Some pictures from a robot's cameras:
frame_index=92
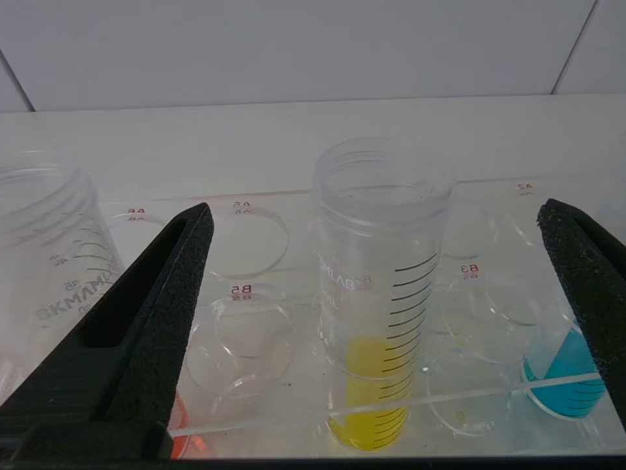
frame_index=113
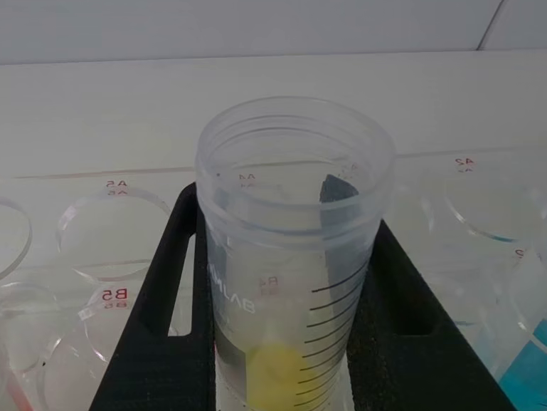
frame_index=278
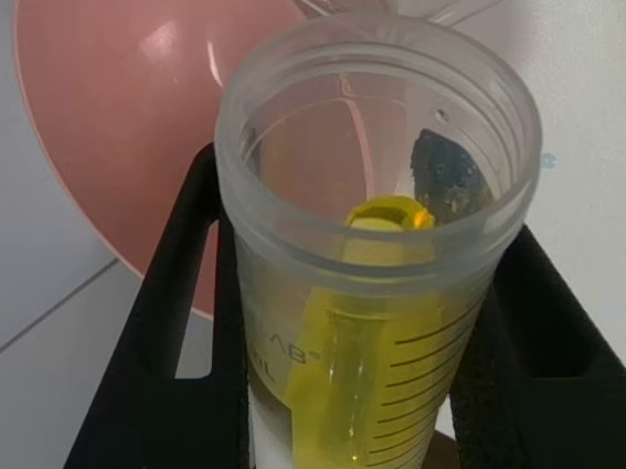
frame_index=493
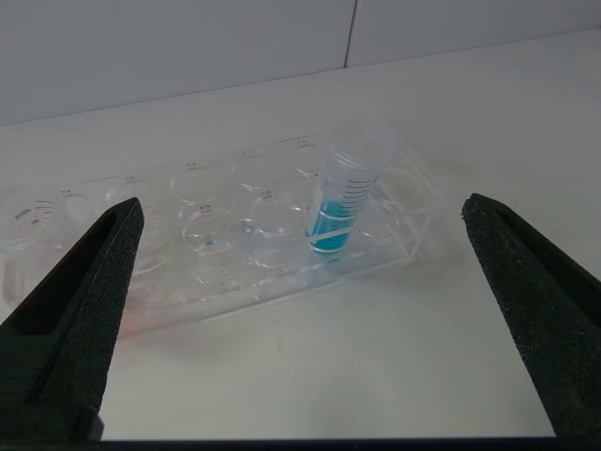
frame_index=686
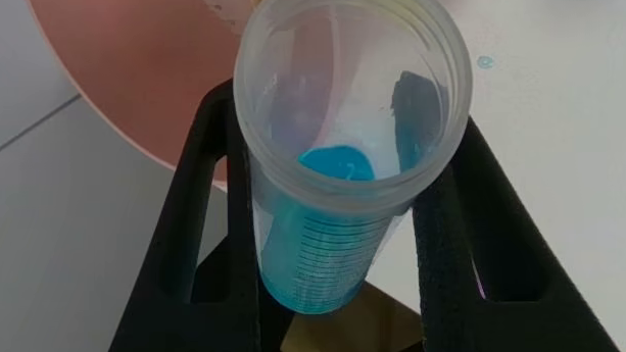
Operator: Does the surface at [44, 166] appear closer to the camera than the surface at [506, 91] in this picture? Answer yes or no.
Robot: no
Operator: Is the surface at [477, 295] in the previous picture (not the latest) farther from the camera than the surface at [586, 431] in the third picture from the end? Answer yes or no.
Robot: yes
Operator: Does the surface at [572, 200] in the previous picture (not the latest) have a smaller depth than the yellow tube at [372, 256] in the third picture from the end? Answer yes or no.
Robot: no
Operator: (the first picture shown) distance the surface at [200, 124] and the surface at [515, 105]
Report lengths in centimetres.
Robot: 24
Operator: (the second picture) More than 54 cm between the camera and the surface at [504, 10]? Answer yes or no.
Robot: no
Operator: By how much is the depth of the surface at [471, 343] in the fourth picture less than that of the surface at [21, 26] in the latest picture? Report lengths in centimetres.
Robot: 9
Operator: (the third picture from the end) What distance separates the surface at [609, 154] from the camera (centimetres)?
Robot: 23
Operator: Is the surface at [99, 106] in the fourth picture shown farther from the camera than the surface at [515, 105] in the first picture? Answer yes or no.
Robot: yes
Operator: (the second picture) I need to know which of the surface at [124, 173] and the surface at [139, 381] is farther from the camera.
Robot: surface at [124, 173]
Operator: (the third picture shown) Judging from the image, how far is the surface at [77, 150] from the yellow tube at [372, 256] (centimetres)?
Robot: 22
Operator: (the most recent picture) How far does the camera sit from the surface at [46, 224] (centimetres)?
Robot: 49
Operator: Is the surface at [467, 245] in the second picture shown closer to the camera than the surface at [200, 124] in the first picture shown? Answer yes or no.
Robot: yes
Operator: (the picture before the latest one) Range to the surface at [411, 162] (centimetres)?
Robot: 38
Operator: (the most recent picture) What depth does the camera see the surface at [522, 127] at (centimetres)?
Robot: 27
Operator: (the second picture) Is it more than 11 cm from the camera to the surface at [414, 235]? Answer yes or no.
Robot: yes
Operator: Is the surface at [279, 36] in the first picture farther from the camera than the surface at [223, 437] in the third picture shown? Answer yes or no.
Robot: yes
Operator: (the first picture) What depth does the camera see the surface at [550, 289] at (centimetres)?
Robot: 21
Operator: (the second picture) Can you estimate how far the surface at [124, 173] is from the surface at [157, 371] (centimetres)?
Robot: 16
